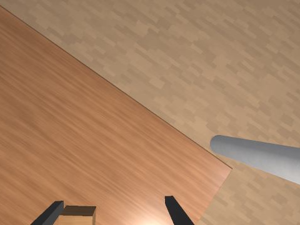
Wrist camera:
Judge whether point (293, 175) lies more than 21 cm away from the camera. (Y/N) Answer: Y.
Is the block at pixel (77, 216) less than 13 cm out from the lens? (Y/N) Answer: N.
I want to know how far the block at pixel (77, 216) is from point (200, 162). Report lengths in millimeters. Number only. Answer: 214
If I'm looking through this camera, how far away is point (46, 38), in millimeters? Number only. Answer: 324
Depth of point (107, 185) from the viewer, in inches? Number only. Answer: 12.8
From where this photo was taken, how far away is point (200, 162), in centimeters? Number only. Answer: 34.4
